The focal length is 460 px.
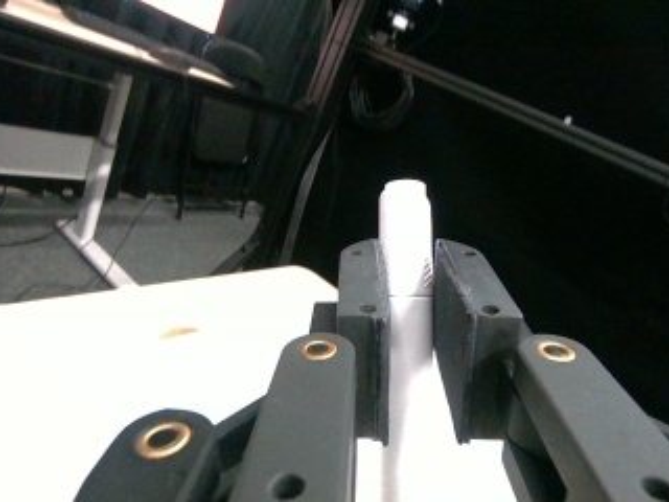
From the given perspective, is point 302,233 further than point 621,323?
Yes

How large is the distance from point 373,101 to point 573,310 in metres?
0.849

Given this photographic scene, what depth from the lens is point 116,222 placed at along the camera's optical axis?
76.55 inches

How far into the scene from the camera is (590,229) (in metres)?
1.052

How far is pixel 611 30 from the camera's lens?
101.6cm

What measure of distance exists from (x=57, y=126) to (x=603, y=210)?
185.6 cm

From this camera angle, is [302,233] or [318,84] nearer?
[318,84]

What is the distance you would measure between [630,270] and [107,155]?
5.230 feet

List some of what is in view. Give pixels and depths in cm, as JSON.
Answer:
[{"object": "marker", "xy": [406, 239], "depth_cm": 10.5}]

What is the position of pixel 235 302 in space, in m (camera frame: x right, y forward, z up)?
(-0.102, 0.481, -0.053)

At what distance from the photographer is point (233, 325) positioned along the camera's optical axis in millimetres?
408

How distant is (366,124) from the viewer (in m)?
1.419

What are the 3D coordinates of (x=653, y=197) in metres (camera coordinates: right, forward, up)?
(0.724, 0.973, 0.121)

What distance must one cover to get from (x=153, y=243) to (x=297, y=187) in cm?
77.0

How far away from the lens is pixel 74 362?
30.3cm

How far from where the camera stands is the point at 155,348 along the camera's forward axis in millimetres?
343

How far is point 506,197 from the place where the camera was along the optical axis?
3.845ft
